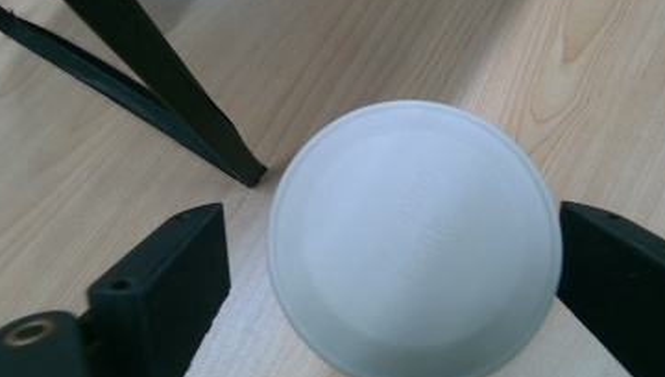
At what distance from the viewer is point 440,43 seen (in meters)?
0.318

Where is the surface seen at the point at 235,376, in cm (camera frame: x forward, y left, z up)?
(26.2, 6.3, -12.3)

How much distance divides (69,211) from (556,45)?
39.3 cm

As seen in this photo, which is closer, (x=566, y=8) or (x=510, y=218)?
(x=510, y=218)

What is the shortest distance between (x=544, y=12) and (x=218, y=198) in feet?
0.967

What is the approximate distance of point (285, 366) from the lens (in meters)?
0.261

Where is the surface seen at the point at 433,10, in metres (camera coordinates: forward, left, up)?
(0.326, -0.082, 0.145)

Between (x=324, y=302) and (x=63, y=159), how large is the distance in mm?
304

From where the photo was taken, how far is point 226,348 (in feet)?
0.877

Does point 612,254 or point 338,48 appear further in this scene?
point 338,48

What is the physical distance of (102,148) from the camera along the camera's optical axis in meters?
0.314

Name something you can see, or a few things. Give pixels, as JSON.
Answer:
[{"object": "white-lidded container", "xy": [412, 244]}]

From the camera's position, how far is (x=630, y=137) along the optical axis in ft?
0.935

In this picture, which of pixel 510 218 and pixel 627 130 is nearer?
pixel 510 218

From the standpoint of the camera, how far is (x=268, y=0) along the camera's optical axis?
1.114 ft

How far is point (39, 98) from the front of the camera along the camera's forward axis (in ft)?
1.084

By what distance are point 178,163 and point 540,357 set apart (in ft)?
0.940

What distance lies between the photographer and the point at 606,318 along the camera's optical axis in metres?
0.080
